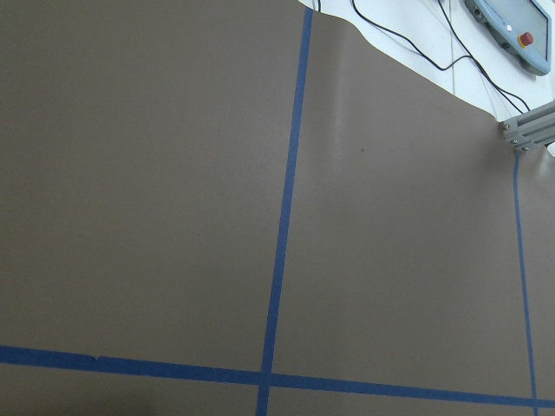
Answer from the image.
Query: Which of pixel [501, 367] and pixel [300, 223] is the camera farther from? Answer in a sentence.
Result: Between pixel [300, 223] and pixel [501, 367], the one that lies farther from the camera is pixel [501, 367].
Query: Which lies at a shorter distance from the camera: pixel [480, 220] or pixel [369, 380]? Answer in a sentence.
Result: Depth-wise, of pixel [480, 220] and pixel [369, 380], the nearer is pixel [369, 380].
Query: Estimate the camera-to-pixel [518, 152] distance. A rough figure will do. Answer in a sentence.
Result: The distance from the camera to pixel [518, 152] is 63 centimetres.
